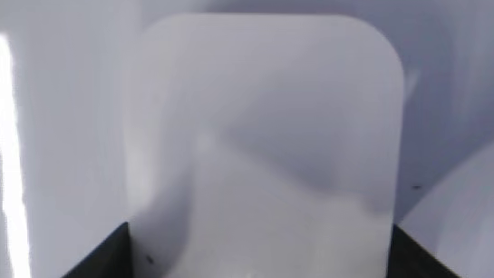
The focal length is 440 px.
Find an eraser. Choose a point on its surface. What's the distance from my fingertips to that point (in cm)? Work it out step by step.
Where the fingertips would meet: pixel (256, 248), depth ≈ 12.1 cm
Eraser: pixel (264, 208), depth ≈ 10.0 cm
Ahead = object depth − fingertip depth = 10.0 − 12.1 = -2.1 cm
Right of the fingertips ≈ 0.2 cm
Down from the fingertips ≈ -1.3 cm
Straight-line distance = √(ahead² + right² + down²) = √((-2.1)² + 0.2² + (-1.3)²) = 2.5 cm
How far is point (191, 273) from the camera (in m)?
0.106
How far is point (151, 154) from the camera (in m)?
0.098
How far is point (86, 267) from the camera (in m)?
0.092
